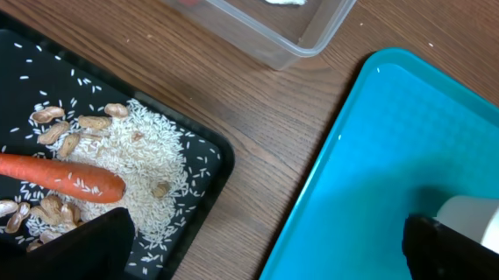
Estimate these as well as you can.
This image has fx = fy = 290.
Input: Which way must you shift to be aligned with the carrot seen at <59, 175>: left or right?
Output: left
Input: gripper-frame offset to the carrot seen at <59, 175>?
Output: left: 0.187 meters, down: 0.080 meters and forward: 0.134 meters
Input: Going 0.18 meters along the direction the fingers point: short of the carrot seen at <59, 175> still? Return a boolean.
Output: false
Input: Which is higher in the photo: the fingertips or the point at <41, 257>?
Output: the fingertips
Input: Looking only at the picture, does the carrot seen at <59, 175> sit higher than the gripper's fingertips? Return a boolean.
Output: true
